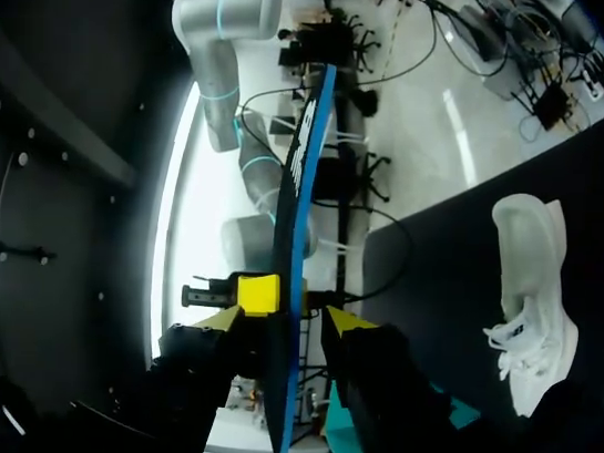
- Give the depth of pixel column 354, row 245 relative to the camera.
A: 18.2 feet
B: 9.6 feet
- B: 9.6 feet
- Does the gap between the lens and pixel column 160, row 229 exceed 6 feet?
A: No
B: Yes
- B: Yes
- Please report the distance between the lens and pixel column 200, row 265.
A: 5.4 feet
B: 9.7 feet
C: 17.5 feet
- B: 9.7 feet
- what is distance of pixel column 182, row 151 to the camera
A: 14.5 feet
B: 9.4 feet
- B: 9.4 feet
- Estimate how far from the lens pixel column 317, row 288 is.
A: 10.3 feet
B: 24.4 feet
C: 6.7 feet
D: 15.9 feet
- A: 10.3 feet
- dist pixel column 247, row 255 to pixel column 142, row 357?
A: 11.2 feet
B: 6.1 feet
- A: 11.2 feet
